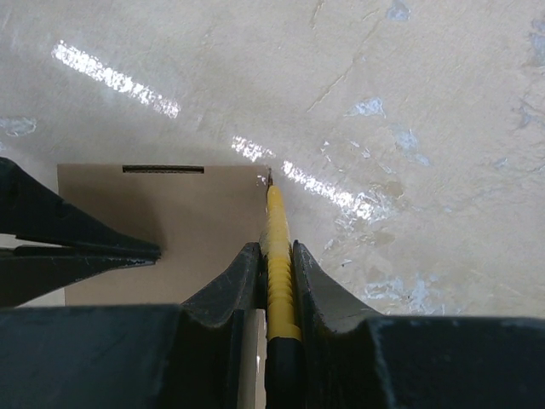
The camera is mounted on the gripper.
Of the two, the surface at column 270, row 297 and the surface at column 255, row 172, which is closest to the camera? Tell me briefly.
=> I'd say the surface at column 270, row 297.
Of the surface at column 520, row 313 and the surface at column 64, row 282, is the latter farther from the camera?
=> no
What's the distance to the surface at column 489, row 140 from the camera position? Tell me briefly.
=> Roughly 24.8 centimetres.
